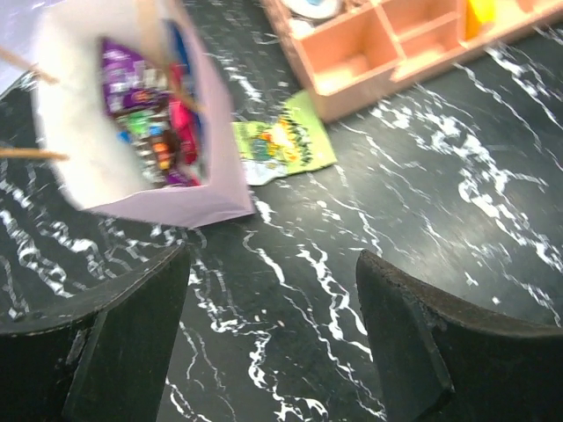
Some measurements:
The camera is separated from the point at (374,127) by 40.2 cm.
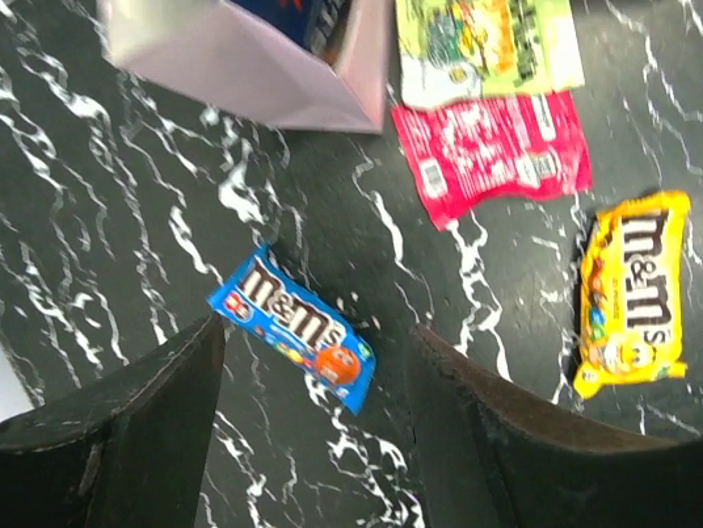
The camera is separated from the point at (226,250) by 37.7 cm.
